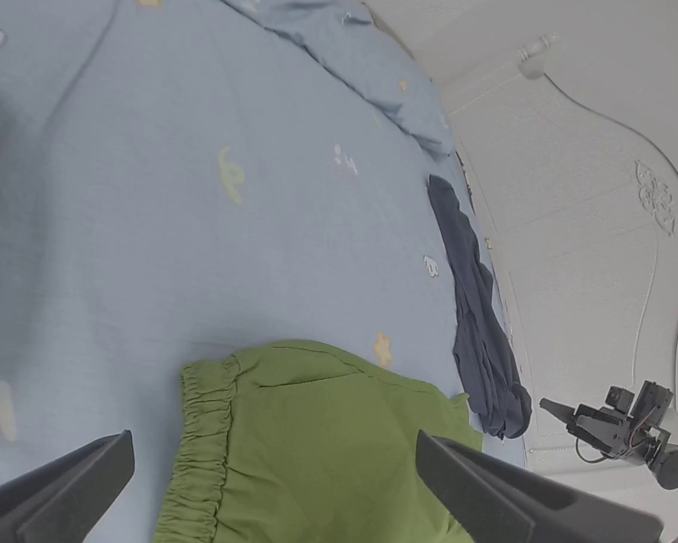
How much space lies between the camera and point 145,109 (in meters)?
0.187

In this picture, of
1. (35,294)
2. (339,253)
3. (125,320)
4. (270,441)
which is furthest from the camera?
(339,253)

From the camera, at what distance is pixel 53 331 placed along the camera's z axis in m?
0.106

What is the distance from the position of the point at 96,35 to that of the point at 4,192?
0.556 feet

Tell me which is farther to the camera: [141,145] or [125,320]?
[141,145]

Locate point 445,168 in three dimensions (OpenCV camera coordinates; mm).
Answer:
(314, -296, 880)

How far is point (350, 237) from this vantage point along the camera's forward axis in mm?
342

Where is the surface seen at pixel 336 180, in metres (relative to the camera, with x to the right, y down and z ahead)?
(-0.001, -0.108, 0.362)

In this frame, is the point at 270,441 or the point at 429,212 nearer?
the point at 270,441

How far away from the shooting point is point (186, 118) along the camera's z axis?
21.5 centimetres

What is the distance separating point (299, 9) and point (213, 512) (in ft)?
2.019

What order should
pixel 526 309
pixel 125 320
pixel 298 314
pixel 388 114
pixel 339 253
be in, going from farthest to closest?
pixel 526 309 → pixel 388 114 → pixel 339 253 → pixel 298 314 → pixel 125 320

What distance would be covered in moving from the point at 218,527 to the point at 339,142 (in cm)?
42.4

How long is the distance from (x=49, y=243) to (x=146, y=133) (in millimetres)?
109

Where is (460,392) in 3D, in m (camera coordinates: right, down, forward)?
(0.196, 0.186, 0.462)

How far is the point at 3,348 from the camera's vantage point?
0.084 metres

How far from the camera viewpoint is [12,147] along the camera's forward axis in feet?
0.347

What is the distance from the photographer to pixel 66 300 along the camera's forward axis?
11.5 centimetres

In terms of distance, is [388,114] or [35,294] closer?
[35,294]

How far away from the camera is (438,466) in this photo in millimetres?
83

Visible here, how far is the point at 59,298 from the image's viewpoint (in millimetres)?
113

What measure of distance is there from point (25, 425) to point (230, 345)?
0.125m

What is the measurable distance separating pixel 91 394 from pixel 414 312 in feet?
1.212
